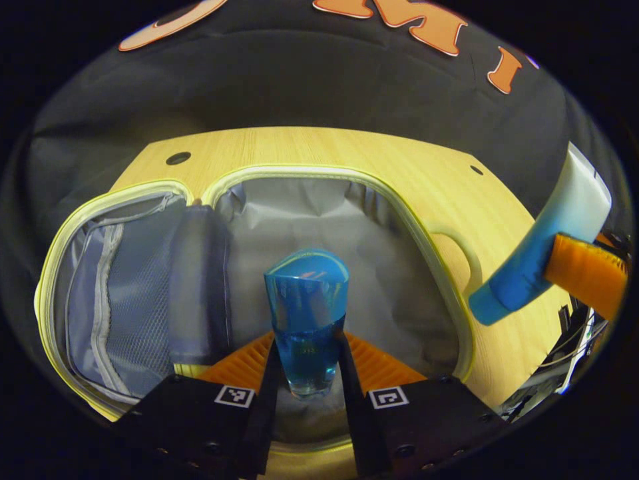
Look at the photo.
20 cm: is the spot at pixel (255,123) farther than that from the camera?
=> yes
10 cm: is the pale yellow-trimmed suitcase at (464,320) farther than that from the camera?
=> yes
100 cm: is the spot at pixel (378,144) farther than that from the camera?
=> no
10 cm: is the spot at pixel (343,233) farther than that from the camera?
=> yes
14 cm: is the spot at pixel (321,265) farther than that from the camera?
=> no
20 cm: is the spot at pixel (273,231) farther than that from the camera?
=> yes
